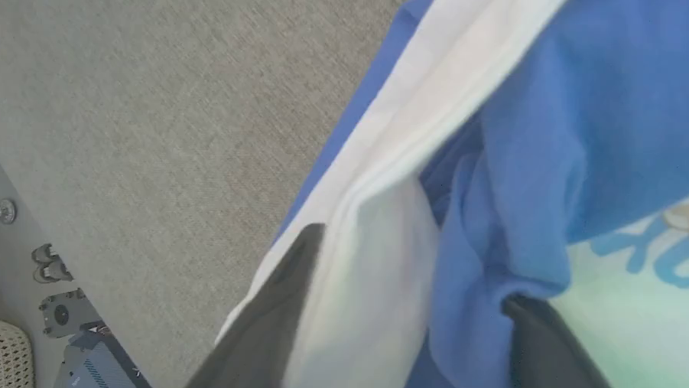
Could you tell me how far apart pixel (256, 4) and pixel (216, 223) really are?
roughly 8.2 centimetres
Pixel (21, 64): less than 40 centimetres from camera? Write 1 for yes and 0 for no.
1
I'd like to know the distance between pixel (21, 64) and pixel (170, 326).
roughly 15.6 centimetres
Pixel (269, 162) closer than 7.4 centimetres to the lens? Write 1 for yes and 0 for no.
0
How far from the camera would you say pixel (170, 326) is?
roughly 16.7 centimetres
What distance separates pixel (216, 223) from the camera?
roughly 14.9 centimetres
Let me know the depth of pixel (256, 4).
roughly 14.1 centimetres
